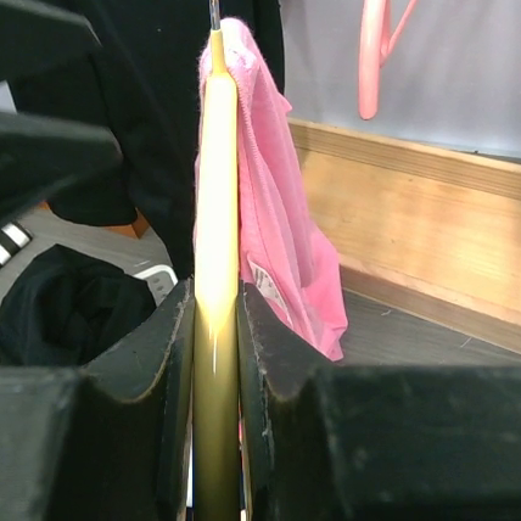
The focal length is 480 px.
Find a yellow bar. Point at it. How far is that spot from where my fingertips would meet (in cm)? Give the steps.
Where the fingertips would meet: pixel (215, 291), depth ≈ 14.9 cm
Yellow bar: pixel (217, 272), depth ≈ 12.7 cm
Forward = object depth - fingertip depth = 12.7 - 14.9 = -2.2 cm
Right of the fingertips ≈ 0.1 cm
Down from the fingertips ≈ -0.8 cm
Distance = √(forward² + right² + down²) = √((-2.2)² + 0.1² + (-0.8)²) = 2.3 cm
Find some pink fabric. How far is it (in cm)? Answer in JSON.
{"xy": [279, 247], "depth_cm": 21.7}
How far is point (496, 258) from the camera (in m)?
0.58
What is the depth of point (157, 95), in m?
0.46
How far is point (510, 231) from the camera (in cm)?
60.4
